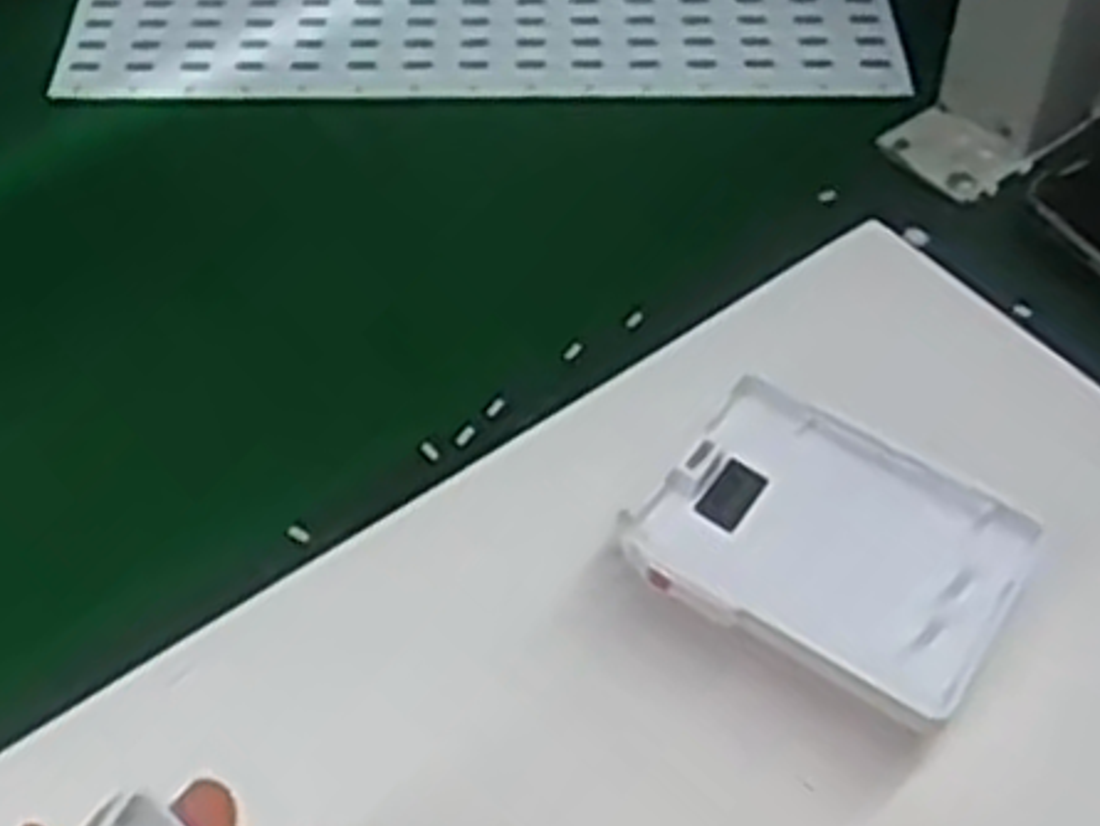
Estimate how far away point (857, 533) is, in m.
0.403
